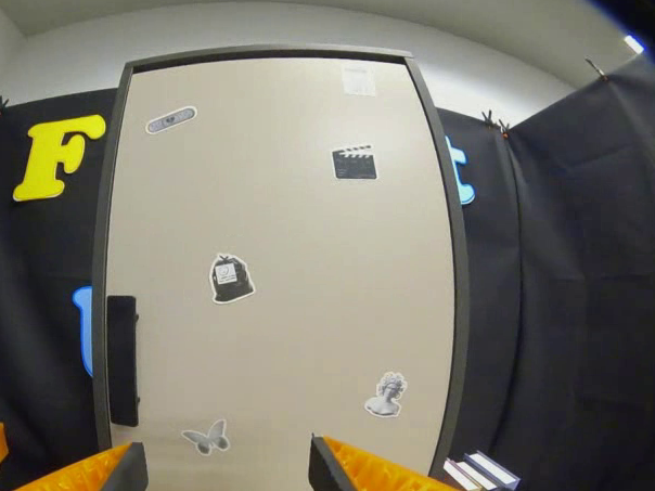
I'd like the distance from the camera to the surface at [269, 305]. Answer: 29.5cm
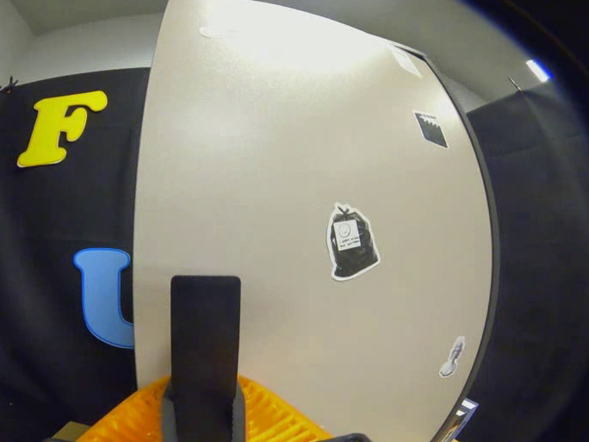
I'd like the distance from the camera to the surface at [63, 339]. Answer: 44.3cm
